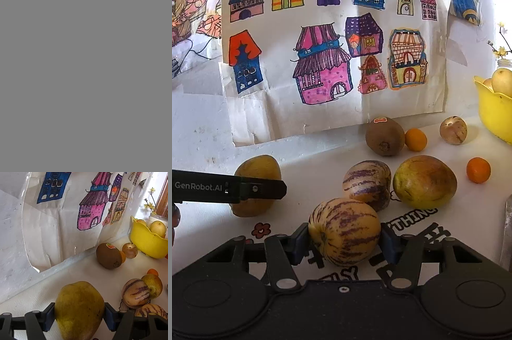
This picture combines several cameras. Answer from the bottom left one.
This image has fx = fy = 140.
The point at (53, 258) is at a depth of 15.8 centimeters.
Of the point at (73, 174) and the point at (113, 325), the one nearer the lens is the point at (113, 325).
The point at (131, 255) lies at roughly 37.5 centimeters from the camera.
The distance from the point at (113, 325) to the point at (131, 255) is 30.6 centimeters.
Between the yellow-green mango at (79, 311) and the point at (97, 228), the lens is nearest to the yellow-green mango at (79, 311).
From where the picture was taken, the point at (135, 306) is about 19.1 centimeters away.
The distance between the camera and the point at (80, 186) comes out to 16.0 centimeters.
